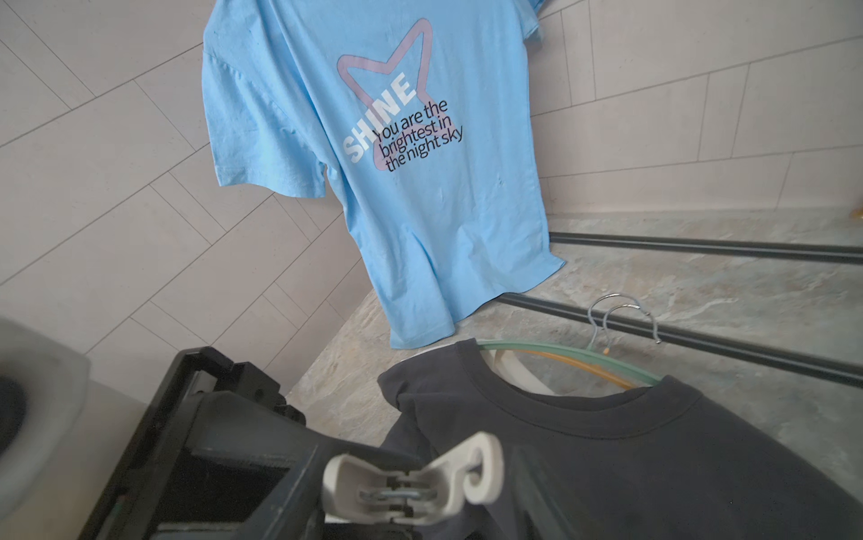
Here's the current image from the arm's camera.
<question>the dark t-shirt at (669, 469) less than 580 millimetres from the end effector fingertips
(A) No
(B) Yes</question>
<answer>(B) Yes</answer>
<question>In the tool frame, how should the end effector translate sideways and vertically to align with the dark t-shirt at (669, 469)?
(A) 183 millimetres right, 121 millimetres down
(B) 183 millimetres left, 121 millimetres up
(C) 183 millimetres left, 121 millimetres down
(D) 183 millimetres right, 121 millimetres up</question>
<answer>(A) 183 millimetres right, 121 millimetres down</answer>
